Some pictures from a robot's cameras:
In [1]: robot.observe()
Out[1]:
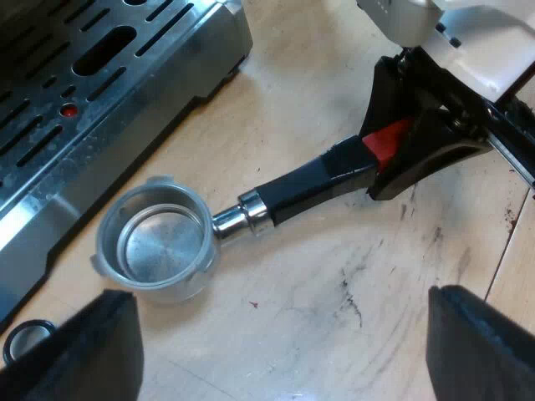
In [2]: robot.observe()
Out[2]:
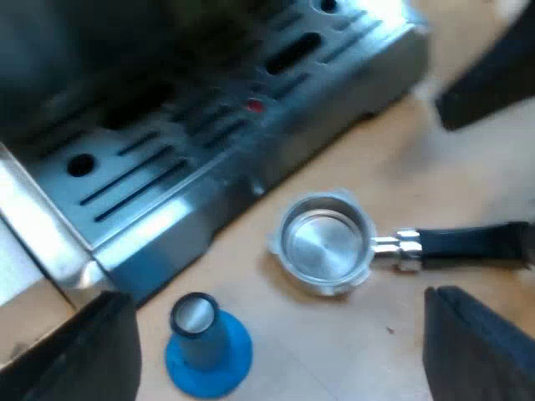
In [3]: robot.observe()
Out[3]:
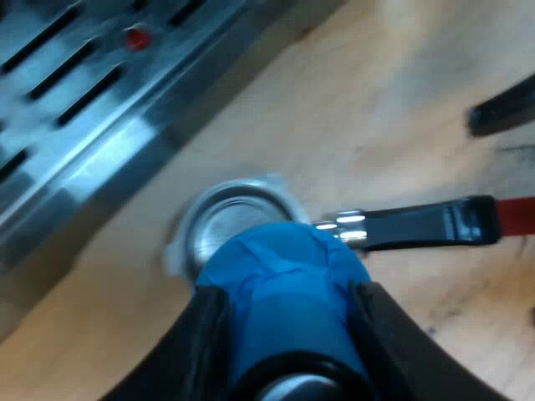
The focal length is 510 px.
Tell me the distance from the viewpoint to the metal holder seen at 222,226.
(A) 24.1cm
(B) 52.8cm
(A)
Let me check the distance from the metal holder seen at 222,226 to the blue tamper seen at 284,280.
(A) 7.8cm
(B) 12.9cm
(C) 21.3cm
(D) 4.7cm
(B)
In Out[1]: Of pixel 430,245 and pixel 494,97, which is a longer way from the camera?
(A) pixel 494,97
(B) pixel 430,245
(B)
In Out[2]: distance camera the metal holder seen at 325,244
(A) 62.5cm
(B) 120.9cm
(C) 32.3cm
(C)
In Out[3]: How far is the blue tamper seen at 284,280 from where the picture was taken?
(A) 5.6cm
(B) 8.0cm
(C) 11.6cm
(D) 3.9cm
(C)
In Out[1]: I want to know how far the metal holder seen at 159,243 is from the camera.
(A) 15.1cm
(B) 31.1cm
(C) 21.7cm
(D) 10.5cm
(B)
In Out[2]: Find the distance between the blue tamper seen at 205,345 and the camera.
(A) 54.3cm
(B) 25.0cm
(B)
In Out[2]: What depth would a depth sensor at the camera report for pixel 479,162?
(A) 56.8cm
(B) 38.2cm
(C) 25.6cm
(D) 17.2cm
(B)
